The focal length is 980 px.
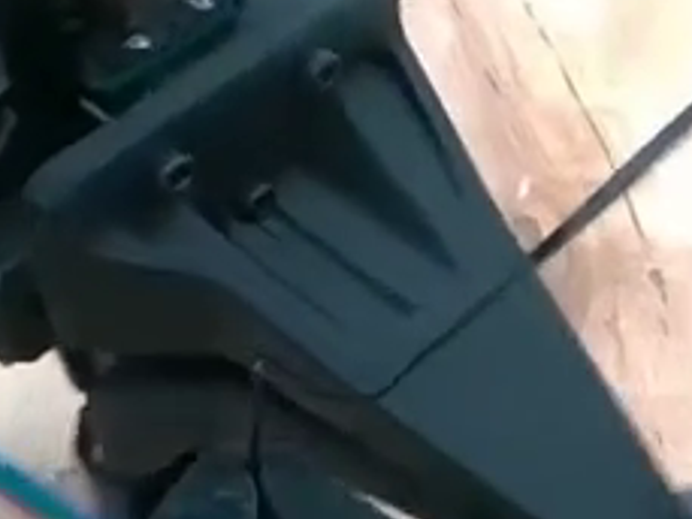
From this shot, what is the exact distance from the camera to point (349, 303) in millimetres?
120

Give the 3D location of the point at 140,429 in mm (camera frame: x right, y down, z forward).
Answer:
(-30, 25, 140)

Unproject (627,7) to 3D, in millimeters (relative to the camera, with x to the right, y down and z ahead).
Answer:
(91, -83, 354)

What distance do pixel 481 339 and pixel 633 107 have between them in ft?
0.69

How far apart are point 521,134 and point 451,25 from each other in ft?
0.23

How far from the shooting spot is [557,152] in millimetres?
298

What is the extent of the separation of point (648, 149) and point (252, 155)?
196mm

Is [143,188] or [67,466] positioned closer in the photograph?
[143,188]

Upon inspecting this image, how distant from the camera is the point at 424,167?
12.8 cm

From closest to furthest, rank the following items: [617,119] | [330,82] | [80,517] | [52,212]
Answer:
1. [52,212]
2. [330,82]
3. [80,517]
4. [617,119]

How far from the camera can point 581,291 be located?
25.5 cm

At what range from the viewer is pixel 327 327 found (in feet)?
0.38

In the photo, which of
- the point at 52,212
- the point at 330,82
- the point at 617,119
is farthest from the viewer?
the point at 617,119

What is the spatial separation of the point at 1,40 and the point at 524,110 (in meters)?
0.22

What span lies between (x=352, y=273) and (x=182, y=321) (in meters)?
0.02

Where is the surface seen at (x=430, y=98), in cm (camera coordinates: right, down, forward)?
(1.0, -2.1, 13.2)

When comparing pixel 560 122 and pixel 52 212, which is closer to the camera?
pixel 52 212

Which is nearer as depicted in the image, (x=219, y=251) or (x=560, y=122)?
(x=219, y=251)

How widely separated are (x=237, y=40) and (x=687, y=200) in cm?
18.7

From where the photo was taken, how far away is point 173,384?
134mm

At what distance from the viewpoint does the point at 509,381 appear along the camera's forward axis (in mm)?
116

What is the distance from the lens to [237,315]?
0.379ft

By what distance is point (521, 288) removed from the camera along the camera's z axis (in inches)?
4.84
